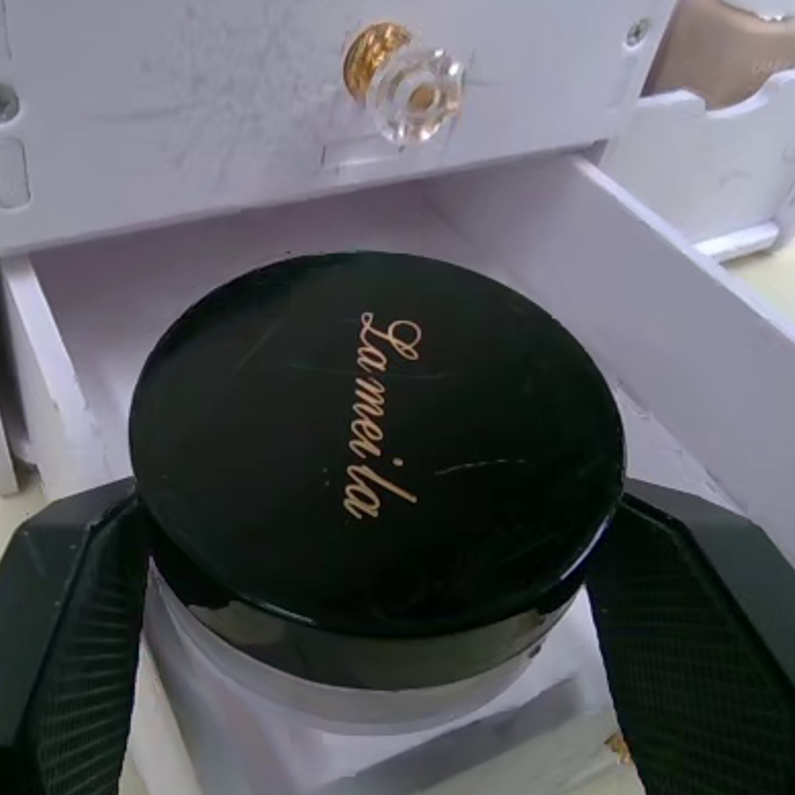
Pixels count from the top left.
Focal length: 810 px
**need width of the round black compact
Reply in plain English.**
Just about 4.8cm.

**Where along the depth axis is the round black compact, counting from the camera? Reply in plain English.**
7.9cm.

**how far away is the beige bottle from the camera in this shot
Reply in plain English.**
23.5cm.

